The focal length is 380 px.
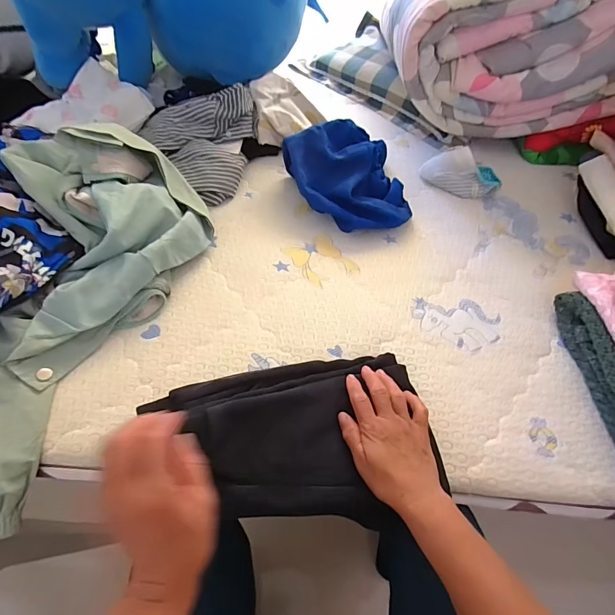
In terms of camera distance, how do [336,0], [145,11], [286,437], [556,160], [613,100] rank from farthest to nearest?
[336,0], [556,160], [613,100], [145,11], [286,437]

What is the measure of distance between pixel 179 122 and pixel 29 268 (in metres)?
0.438

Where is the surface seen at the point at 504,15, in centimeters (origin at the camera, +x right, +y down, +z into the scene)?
(39.2, -58.2, 74.8)

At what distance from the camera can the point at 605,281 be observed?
1.837ft

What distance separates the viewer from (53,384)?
46.8 cm

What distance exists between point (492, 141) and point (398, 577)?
964mm

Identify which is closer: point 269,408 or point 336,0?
point 269,408

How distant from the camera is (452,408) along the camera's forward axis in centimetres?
49.5

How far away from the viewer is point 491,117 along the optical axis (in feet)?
2.767

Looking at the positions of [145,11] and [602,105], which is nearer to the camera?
[145,11]

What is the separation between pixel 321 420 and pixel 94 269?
1.222 ft

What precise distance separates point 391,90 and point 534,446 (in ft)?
2.930

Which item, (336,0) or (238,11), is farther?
(336,0)

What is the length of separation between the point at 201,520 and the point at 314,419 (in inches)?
6.69

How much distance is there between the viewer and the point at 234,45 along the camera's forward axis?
31.36 inches

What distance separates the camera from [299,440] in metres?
0.413

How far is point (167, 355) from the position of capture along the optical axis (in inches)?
20.22

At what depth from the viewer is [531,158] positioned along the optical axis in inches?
35.02

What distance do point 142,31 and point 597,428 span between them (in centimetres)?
102.6

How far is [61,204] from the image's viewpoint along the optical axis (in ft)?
1.758

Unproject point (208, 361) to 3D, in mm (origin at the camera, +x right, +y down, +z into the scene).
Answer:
(-135, 74, 512)

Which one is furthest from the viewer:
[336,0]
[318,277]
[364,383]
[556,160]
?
[336,0]

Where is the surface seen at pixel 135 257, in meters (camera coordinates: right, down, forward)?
(-0.239, -0.070, 0.522)
